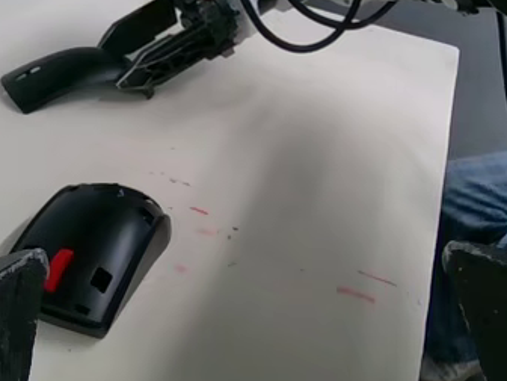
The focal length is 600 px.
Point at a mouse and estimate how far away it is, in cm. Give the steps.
Position in the image: (103, 236)
Endpoints: (36, 216), (138, 286)
Size in the image = sqrt((138 - 36)^2 + (286 - 216)^2) = 124 px
Actual size ≈ 5.7 cm
Depth = focal length * actual size / size in the image = 600 * 5.7 / 124 = 27.6 cm
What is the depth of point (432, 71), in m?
0.59
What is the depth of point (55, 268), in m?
0.25
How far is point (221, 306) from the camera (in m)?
0.28
